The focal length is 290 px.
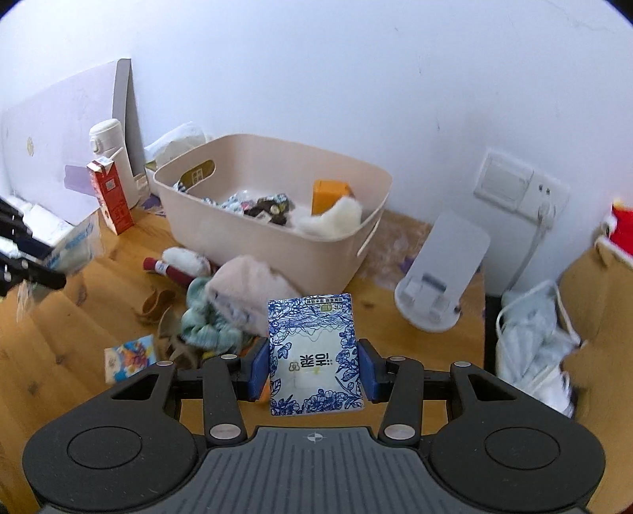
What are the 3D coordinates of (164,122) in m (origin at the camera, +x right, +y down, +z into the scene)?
(-0.347, -0.386, 0.599)

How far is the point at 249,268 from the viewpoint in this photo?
0.934 ft

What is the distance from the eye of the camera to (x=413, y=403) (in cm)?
7.0

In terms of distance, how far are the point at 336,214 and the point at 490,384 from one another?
32.4 centimetres

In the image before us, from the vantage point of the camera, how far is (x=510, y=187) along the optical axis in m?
0.395

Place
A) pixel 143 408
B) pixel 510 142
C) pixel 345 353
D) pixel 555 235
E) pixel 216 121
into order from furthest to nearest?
pixel 216 121
pixel 555 235
pixel 510 142
pixel 345 353
pixel 143 408

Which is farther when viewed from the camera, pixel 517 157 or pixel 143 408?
pixel 517 157

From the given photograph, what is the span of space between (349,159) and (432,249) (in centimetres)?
18.5

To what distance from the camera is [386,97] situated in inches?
15.70

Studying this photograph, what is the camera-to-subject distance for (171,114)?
57.6 centimetres

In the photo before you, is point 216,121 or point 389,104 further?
point 216,121

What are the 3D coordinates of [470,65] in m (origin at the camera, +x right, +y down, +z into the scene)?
(0.233, -0.312, 0.304)

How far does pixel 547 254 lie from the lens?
0.430 meters

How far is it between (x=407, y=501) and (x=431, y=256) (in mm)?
311

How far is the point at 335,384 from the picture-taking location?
12.4cm

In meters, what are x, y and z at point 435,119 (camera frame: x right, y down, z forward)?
(0.197, -0.251, 0.389)

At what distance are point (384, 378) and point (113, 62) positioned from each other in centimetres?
85.7

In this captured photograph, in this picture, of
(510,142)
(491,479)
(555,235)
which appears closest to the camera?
(491,479)

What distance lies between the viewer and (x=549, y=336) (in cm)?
32.5

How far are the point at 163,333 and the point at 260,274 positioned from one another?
0.415ft

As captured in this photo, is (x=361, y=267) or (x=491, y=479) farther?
(x=361, y=267)

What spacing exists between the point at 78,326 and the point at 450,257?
491 millimetres

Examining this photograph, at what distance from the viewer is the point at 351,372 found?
4.94 inches
